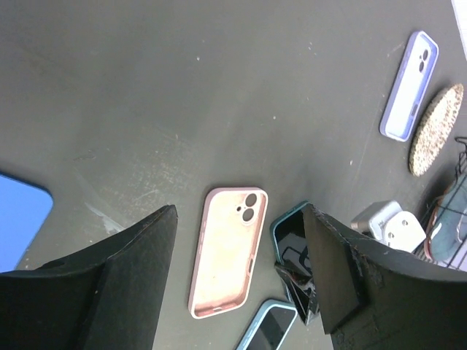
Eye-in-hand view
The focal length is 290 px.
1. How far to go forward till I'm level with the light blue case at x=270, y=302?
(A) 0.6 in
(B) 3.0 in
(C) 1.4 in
C
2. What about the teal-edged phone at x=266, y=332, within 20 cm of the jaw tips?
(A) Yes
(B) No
B
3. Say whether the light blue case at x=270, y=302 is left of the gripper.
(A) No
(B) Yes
A
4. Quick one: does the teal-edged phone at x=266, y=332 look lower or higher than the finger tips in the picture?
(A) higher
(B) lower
B
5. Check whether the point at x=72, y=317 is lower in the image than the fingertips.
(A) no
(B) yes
B
